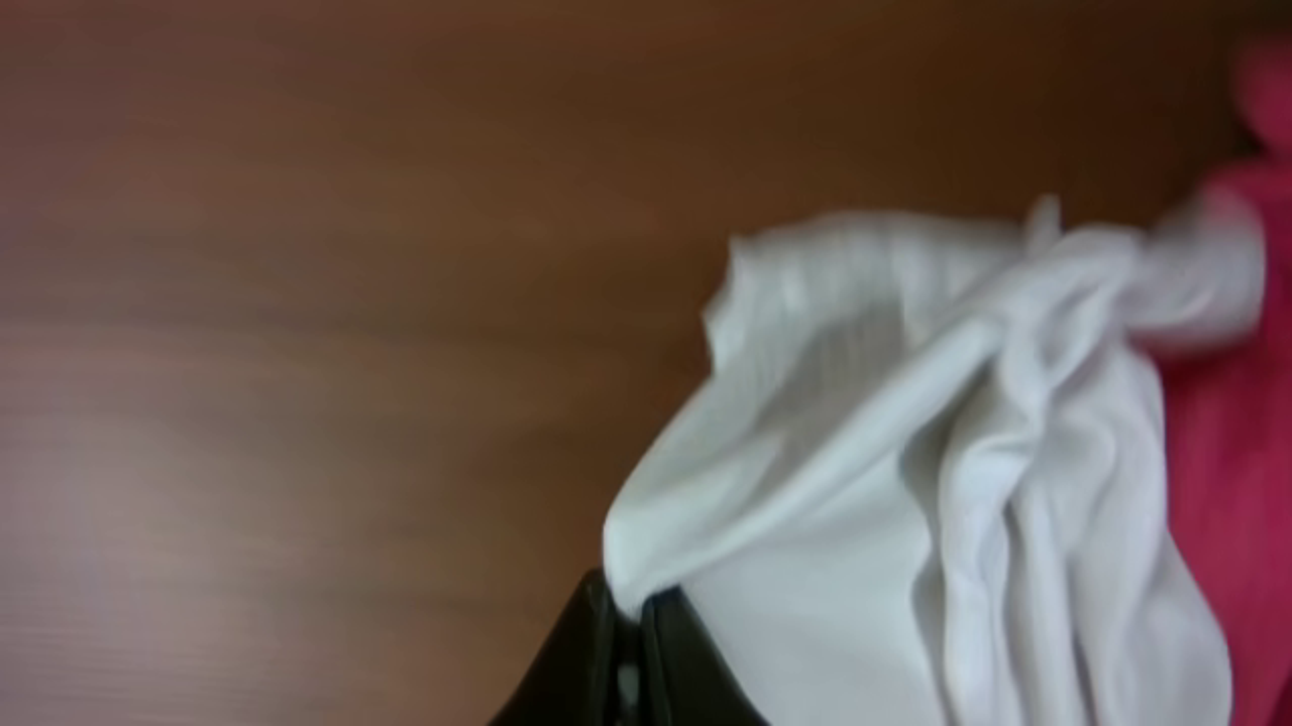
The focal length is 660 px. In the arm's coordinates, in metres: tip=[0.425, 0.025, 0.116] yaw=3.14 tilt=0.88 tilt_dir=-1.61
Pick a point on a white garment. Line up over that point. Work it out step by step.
White garment: at (891, 501)
Spot straight below the gripper: (621, 642)
Offset right in the picture ≈ 0.092 m
Offset up in the picture ≈ 0.044 m
Picture right, in the arm's axes = (cos(yaw), sin(yaw)) = (cos(3.14), sin(3.14)) = (-1.000, 0.002)
Picture up, in the arm's axes = (-sin(yaw), cos(yaw)) = (-0.002, -1.000)
Move = offset right * picture right + offset up * picture up = 0.092 * (-1.000, 0.002) + 0.044 * (-0.002, -1.000) = (-0.092, -0.044) m
Goal = tip + move = (0.425, 0.025) + (-0.092, -0.044) = (0.333, -0.019) m
Length of the move = sqrt((-0.092)^2 + (-0.044)^2) = 0.102 m
Already lined up (within 0.02 m)? 0.102 >= 0.02, so no
